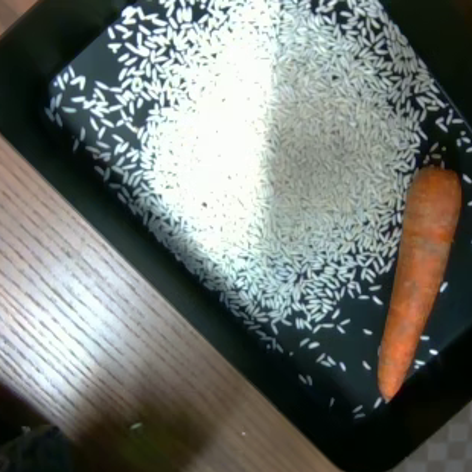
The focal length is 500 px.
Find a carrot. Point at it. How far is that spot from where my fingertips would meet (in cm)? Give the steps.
Where the fingertips would meet: pixel (292, 450), depth ≈ 9.5 cm
Carrot: pixel (434, 203), depth ≈ 24.9 cm
Forward = object depth - fingertip depth = 24.9 - 9.5 = 15.4 cm
Right of the fingertips ≈ 7.0 cm
Down from the fingertips ≈ -7.0 cm
Total distance = sqrt(forward^2 + right^2 + down^2) = sqrt(15.4^2 + 7.0^2 + (-7.0)^2) = 18.3 cm
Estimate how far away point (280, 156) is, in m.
0.259
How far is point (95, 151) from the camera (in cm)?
24.7
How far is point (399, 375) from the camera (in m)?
0.277
